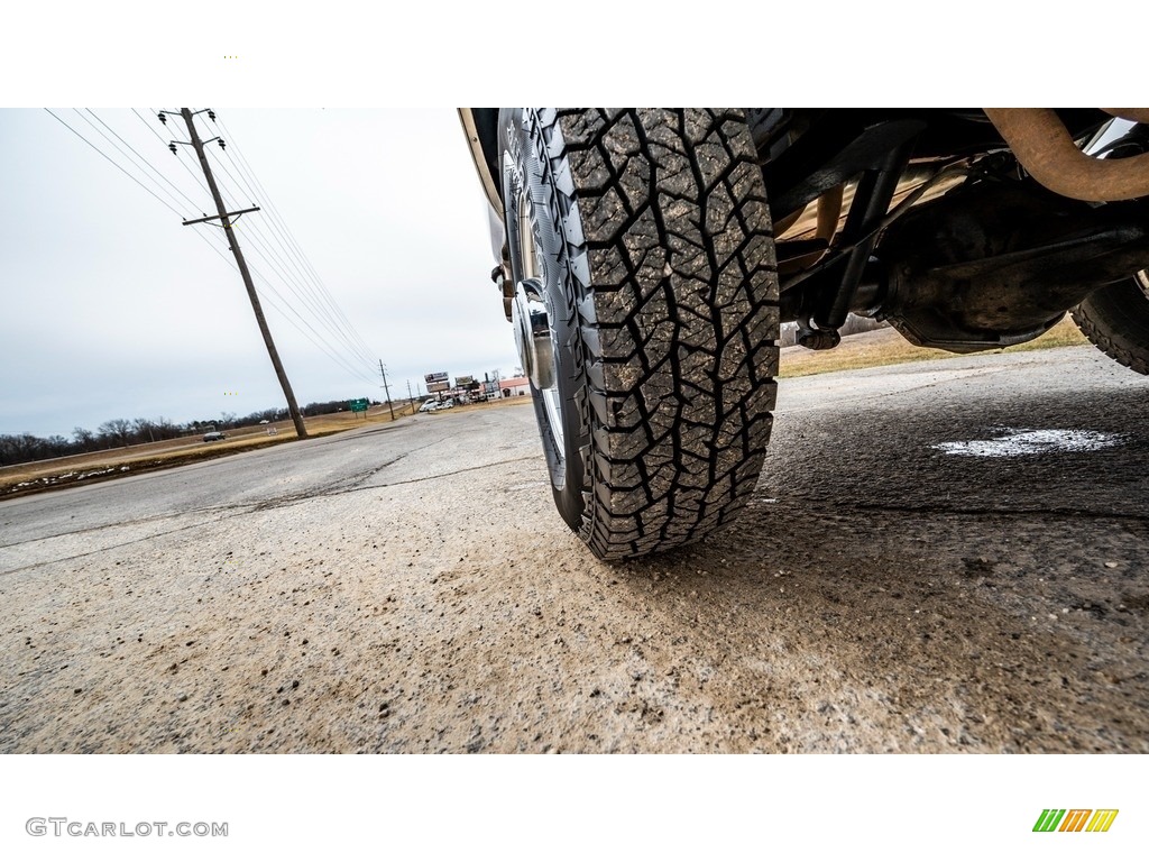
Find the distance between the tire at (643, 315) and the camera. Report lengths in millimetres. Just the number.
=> 685
